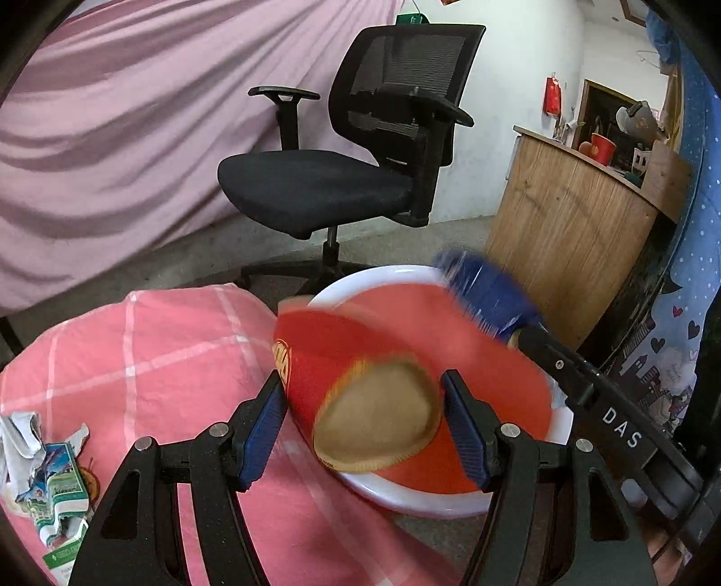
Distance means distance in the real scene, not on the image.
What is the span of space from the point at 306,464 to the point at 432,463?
8.8cm

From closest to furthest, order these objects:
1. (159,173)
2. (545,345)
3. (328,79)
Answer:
1. (545,345)
2. (159,173)
3. (328,79)

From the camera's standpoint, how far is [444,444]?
0.589 feet

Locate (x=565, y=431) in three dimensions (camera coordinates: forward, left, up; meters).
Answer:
(0.172, -0.175, -0.110)

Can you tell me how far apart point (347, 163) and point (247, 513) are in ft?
2.38

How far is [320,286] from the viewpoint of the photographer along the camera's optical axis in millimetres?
824

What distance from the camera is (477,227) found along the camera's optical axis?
181.1 cm

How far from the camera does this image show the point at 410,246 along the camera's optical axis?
1.41 meters

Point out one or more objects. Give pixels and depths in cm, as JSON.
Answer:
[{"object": "red basin", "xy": [397, 494], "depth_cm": 14.2}, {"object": "crushed red cup", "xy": [347, 379], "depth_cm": 8.5}]

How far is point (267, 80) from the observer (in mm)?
647

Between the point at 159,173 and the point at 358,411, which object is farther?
the point at 159,173

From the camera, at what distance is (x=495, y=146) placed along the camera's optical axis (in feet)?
5.22

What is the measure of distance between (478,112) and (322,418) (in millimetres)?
1877

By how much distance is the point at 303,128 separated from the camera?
809 millimetres

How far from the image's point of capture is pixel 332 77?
2.392ft

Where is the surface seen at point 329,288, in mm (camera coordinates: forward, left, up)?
(287, 34, 16)

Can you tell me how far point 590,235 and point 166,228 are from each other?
47.33 inches

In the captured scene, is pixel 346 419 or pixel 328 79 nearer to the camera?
pixel 346 419
